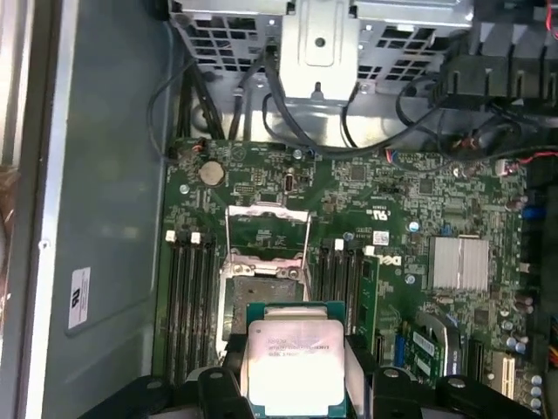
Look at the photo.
Query: How far does the camera sit from the silvery cpu at pixel (295, 363), in centimeters? Roughly is fine. Tell me briefly.
Result: Around 15 cm.
Query: How far from the spot at (438, 90) is the green board at pixel (418, 196), in centimeters? Roughly is fine. Tell me briefly.
Result: My estimate is 9 cm.
Query: How far are the spot at (525, 388) and the silvery cpu at pixel (295, 363) from each other, in centimeters? Roughly is fine. Tell me briefly.
Result: Looks like 24 cm.
Query: Camera-to-spot at (503, 263) range, in centimeters? Roughly is fine. Tell me briefly.
Result: About 29 cm.
Query: From the spot at (156, 221), how far is the spot at (163, 294), in centimeters? Roughly is fine. Tell me briefly.
Result: The distance is about 6 cm.
Query: which of the spot at (163, 294) and the spot at (438, 90) does the camera see from farther away
Tell me briefly.
Result: The spot at (163, 294) is deeper.
Query: From the camera, how far is the green board at pixel (418, 196), in centimeters? Roughly is fine. Tell me briefly.
Result: It's 29 cm away.
Query: Along the viewing direction, how far away is the spot at (156, 221), in centimeters? Roughly is fine. Tell me briefly.
Result: About 29 cm from the camera.
